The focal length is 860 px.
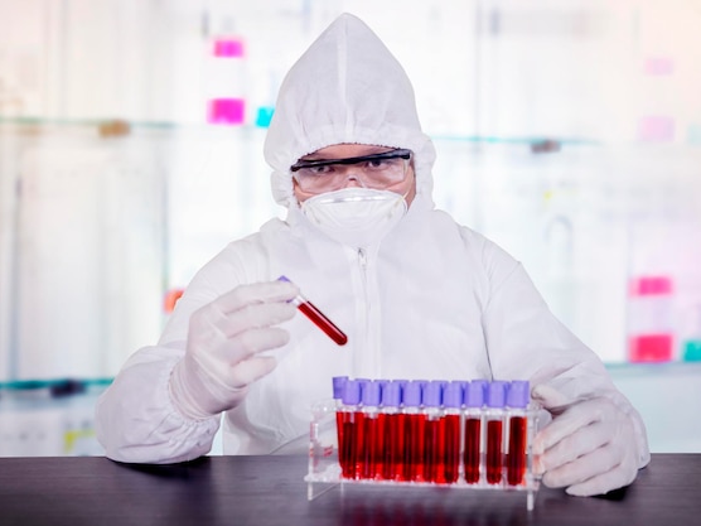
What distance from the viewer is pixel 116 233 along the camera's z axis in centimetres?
230

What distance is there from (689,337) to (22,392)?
183cm

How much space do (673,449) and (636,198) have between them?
28.0 inches

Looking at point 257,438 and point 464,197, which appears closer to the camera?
point 257,438

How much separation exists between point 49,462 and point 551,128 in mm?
1710

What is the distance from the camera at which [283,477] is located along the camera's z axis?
3.50 feet

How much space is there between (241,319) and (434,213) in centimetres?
62

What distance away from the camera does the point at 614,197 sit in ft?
7.93

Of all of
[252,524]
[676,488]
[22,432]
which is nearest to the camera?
[252,524]

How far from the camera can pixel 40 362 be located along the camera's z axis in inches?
89.4

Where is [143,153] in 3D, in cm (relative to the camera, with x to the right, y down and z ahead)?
(-56, -29, 232)

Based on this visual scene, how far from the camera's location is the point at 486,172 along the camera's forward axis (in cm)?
242

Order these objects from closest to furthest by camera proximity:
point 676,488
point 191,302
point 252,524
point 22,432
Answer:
point 252,524 → point 676,488 → point 191,302 → point 22,432

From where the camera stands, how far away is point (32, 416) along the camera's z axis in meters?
2.26

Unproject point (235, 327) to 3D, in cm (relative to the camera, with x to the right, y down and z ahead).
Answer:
(-15, 8, 112)

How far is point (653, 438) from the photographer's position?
240 cm

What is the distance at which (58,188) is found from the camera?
2.29 metres

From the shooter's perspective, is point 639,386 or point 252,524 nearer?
point 252,524

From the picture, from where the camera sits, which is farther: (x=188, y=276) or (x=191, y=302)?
(x=188, y=276)

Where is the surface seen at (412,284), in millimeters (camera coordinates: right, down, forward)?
(112, 38, 1545)

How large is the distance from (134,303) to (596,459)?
1545mm

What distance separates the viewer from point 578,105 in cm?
243

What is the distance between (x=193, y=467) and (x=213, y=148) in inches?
52.6
